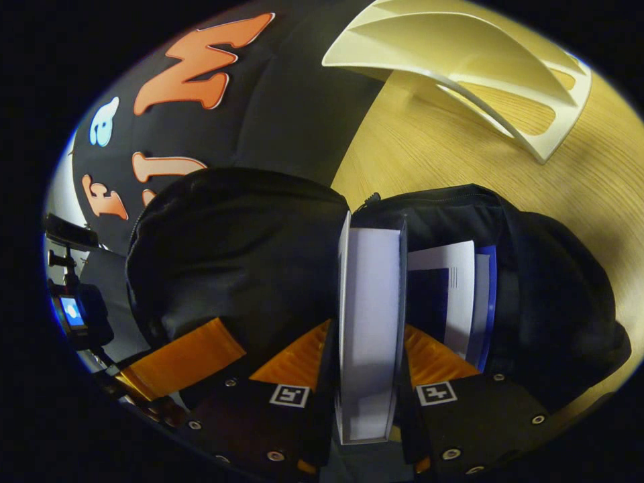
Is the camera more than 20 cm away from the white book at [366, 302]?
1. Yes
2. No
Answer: 2. No
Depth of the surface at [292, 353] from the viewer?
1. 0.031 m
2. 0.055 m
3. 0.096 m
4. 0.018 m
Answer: 3. 0.096 m
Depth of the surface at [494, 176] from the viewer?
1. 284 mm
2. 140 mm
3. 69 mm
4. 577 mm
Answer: 2. 140 mm
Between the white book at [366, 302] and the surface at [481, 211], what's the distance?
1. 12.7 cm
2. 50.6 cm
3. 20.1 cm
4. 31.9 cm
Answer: 1. 12.7 cm
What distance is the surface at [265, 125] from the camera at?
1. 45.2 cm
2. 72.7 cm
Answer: 1. 45.2 cm
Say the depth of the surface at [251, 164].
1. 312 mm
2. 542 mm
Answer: 2. 542 mm
